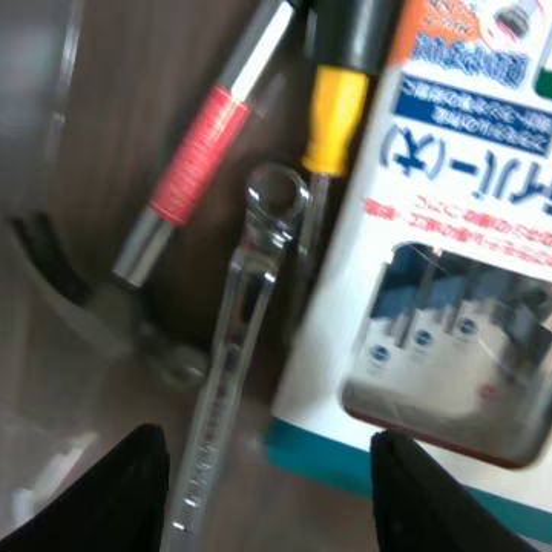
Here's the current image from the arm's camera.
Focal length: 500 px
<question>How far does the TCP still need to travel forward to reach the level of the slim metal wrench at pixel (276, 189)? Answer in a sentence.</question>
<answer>The gripper's remaining advance to be level with the slim metal wrench at pixel (276, 189) is 53 millimetres.</answer>
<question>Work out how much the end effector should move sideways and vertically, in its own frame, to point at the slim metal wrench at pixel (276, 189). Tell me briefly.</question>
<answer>It's 2 millimetres to the right and 36 millimetres up.</answer>
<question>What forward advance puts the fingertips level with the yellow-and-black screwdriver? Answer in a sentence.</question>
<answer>Along where the gripper points, the separation between its tips and the yellow-and-black screwdriver is 43 millimetres.</answer>
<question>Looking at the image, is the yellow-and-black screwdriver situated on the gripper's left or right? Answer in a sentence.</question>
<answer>To line up with the yellow-and-black screwdriver, the gripper must shift right.</answer>
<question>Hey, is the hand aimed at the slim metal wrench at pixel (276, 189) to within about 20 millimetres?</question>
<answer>Nope.</answer>
